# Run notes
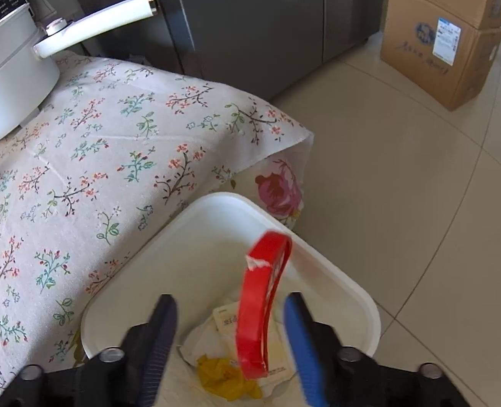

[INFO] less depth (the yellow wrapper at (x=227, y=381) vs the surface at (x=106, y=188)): the surface at (x=106, y=188)
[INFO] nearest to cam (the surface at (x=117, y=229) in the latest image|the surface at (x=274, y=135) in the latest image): the surface at (x=117, y=229) in the latest image
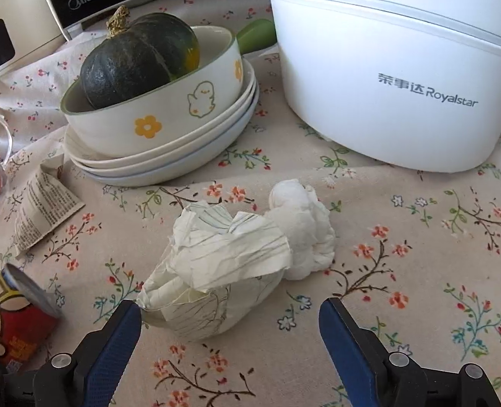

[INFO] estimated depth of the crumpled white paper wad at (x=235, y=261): 9.4 cm
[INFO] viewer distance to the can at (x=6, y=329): 9.7 cm
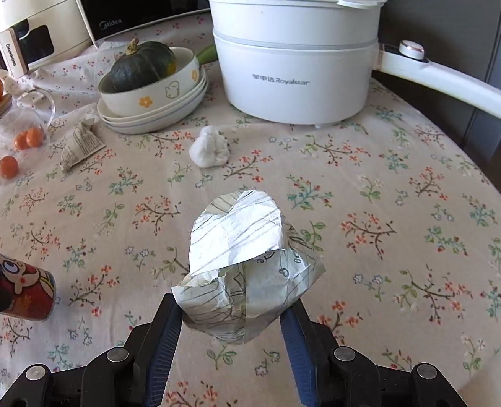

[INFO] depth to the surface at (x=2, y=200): 31.8 cm
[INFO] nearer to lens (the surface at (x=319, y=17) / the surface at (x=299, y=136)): the surface at (x=319, y=17)
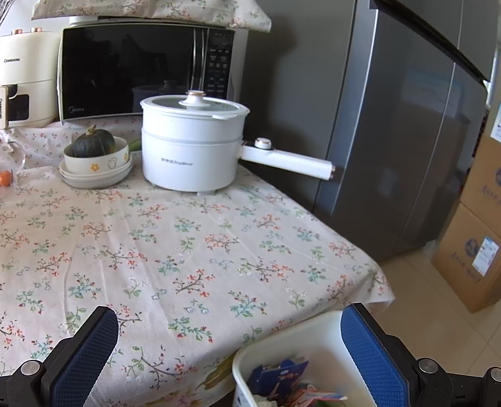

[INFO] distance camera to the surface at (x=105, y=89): 57.9 cm
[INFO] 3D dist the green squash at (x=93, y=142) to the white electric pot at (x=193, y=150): 21.9 cm
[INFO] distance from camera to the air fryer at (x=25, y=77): 50.2 cm
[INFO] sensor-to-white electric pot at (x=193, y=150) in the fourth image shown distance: 51.6 cm
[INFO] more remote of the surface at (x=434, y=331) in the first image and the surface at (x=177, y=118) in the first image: the surface at (x=434, y=331) in the first image
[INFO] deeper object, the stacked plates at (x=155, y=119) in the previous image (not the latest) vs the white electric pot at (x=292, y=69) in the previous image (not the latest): the stacked plates
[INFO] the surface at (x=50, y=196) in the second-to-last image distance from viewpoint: 31.2 cm
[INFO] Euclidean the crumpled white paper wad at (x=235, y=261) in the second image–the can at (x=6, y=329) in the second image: 14.0 cm
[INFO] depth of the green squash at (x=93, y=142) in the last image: 50.3 cm
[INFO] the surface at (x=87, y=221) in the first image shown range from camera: 22.2 cm
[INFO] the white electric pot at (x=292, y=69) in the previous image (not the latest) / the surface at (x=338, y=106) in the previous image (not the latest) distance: 8.0 cm
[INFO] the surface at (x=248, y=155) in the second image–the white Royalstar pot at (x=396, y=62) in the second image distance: 12.5 cm
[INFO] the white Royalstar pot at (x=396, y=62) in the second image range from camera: 12.3 cm
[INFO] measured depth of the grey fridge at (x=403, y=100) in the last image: 60.9 cm
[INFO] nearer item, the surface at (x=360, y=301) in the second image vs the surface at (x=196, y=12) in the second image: the surface at (x=360, y=301) in the second image
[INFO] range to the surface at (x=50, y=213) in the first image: 23.2 cm
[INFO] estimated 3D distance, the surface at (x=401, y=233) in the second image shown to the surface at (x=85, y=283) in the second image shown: 20.6 cm
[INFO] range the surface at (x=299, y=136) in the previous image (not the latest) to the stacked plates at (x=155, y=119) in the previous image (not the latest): 18.8 cm
